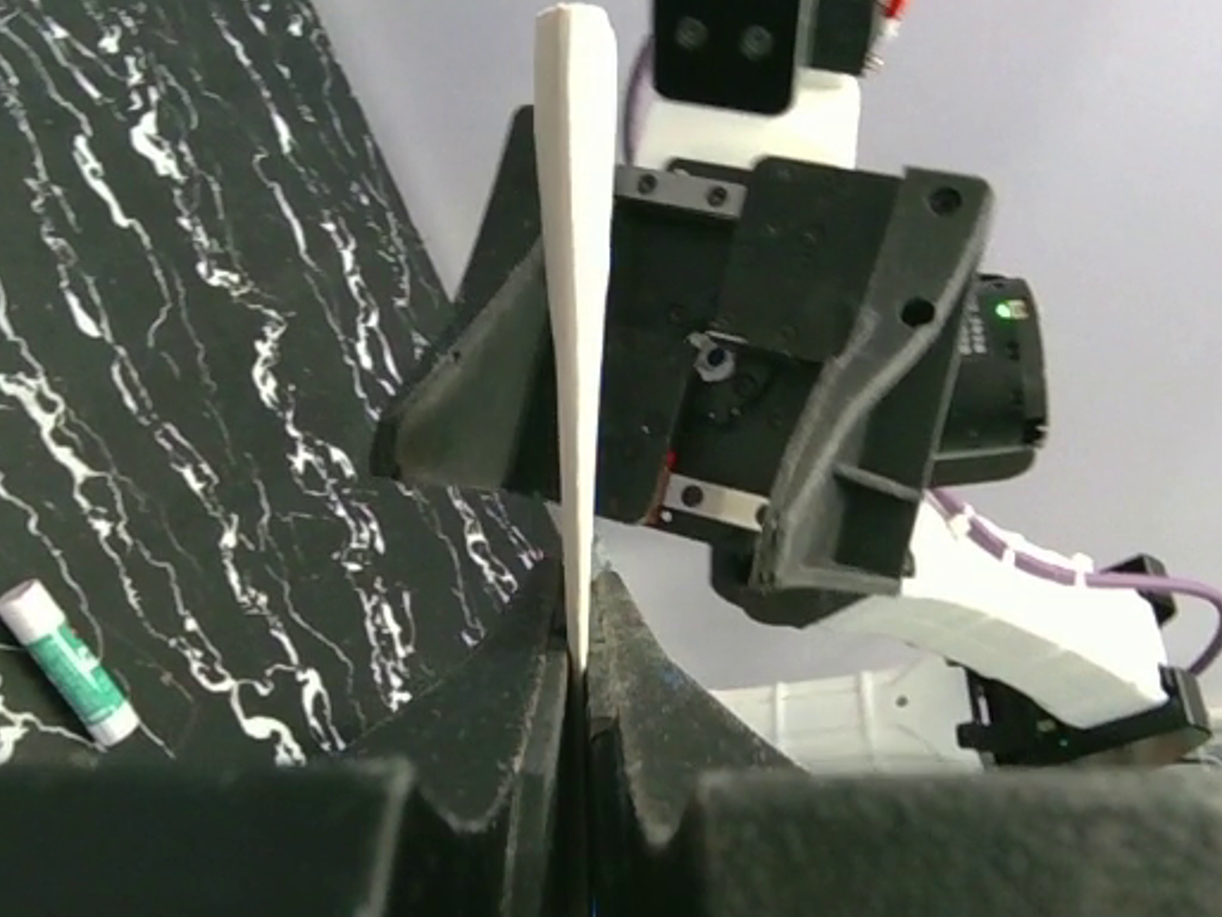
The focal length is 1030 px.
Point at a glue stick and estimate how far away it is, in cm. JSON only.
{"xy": [32, 610], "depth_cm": 44.1}
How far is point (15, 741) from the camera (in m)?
0.437
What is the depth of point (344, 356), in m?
0.706
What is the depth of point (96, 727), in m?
0.459
